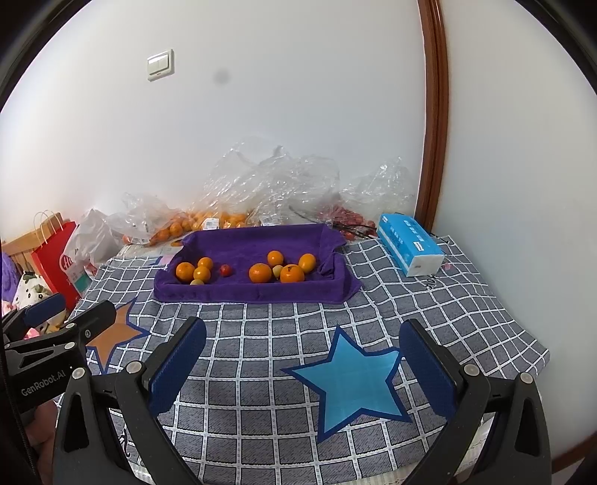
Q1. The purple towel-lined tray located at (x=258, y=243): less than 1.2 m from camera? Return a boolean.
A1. True

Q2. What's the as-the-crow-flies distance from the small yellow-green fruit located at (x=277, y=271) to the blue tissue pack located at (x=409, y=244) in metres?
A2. Around 0.256 m.

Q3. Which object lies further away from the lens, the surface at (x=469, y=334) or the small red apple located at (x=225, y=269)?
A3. The small red apple located at (x=225, y=269), by depth.

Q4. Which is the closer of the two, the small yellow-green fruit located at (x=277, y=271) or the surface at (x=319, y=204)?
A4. The closer one is the small yellow-green fruit located at (x=277, y=271).

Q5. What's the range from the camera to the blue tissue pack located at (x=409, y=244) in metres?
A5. The depth is 0.410 m.

